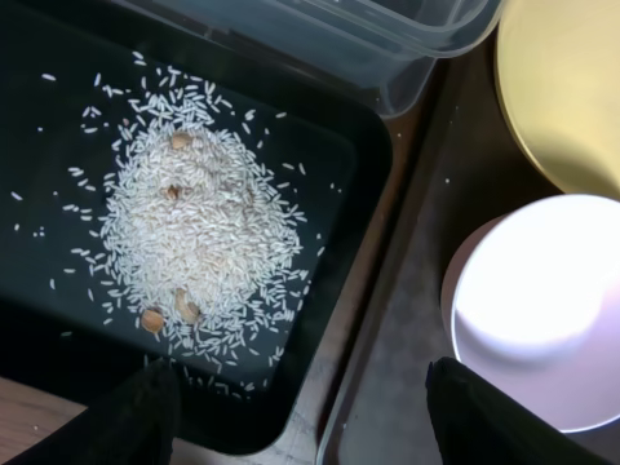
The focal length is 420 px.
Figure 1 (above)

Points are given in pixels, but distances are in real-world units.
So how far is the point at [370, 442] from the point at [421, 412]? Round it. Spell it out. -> four centimetres
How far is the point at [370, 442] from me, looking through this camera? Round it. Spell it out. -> twenty-six centimetres
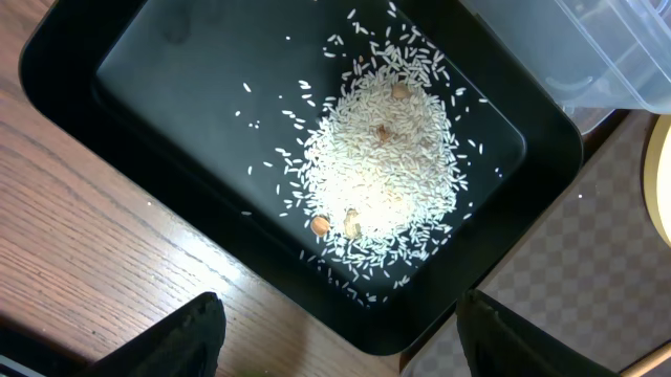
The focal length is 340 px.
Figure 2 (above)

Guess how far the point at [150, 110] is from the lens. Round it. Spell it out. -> twenty-two centimetres
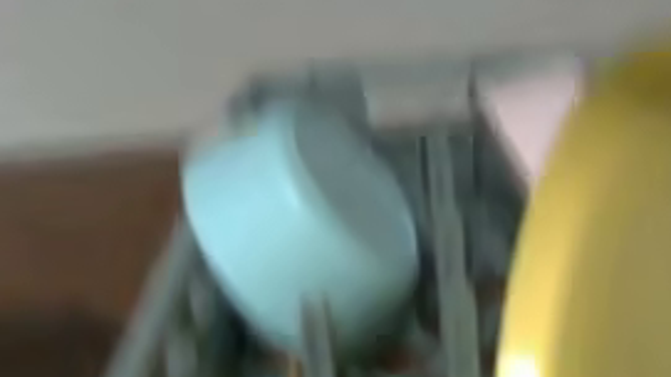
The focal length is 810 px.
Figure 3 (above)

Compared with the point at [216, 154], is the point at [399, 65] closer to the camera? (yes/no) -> no
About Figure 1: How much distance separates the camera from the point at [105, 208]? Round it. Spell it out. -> twenty-three centimetres
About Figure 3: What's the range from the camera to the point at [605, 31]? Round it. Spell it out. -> fifty-nine centimetres
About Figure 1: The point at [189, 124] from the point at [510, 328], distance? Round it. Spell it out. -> twenty-two centimetres
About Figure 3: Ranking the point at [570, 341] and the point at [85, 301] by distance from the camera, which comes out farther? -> the point at [85, 301]
